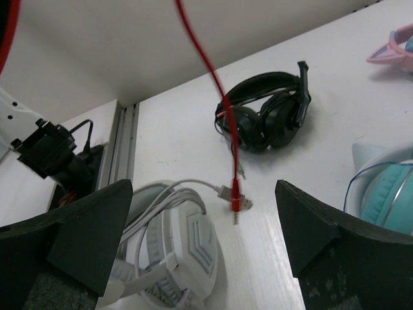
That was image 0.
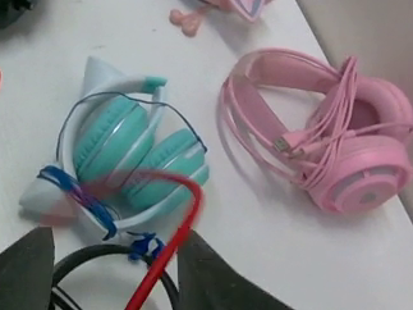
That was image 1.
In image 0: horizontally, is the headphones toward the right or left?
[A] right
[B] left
A

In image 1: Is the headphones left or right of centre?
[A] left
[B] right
B

